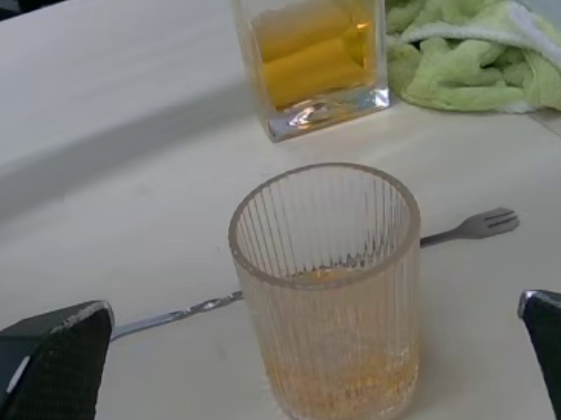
> How wide does the little yellow liquid seen at (316, 46) measure, in mm?
77 mm
> Estimate depth: the little yellow liquid seen at (316, 46). Measure in mm.
387 mm
